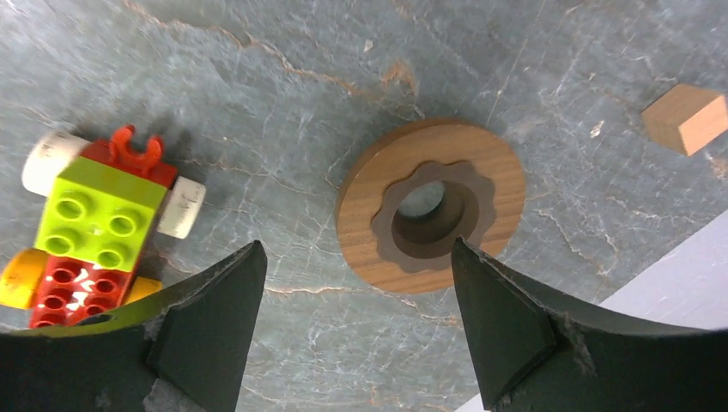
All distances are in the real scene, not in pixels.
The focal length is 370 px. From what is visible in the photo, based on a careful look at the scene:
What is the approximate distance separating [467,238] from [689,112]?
0.134 m

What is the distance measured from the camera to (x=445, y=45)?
17.2 cm

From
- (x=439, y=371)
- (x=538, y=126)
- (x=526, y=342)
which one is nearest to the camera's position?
(x=526, y=342)

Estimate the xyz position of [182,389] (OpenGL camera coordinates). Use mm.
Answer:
(-39, -40, -80)

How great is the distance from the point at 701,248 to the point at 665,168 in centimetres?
9.9

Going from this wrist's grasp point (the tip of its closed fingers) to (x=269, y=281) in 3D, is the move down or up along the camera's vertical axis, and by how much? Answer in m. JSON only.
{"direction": "down", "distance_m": 0.027}

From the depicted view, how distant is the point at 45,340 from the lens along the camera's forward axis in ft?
0.150

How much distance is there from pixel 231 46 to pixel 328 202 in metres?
0.088

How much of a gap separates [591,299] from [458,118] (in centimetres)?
20.9

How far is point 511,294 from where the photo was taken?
0.298 ft

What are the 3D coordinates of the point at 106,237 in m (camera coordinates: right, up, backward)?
(-0.094, -0.011, -0.136)

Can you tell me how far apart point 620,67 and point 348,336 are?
22.9 centimetres

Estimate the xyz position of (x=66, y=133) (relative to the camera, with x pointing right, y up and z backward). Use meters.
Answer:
(-0.120, 0.030, -0.149)

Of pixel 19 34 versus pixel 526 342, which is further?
pixel 19 34

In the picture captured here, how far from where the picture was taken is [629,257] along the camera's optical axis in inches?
10.95

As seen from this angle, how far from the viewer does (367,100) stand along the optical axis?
0.583ft

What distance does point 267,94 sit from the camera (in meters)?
0.167

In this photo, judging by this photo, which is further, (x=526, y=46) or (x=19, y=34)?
(x=526, y=46)

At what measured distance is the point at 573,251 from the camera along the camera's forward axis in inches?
10.31

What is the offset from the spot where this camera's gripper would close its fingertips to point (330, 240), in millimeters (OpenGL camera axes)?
(-16, -3, -65)

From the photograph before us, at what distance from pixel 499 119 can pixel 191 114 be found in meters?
0.152

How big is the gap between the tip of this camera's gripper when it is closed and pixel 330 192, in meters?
0.056

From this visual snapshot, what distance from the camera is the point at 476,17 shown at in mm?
168

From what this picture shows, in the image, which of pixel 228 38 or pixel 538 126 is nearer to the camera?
pixel 228 38

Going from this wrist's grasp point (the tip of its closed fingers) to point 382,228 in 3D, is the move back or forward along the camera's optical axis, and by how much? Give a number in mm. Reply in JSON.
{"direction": "forward", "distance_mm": 34}

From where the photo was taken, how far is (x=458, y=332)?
0.920ft

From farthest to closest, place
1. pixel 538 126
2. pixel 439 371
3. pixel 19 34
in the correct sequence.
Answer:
1. pixel 439 371
2. pixel 538 126
3. pixel 19 34
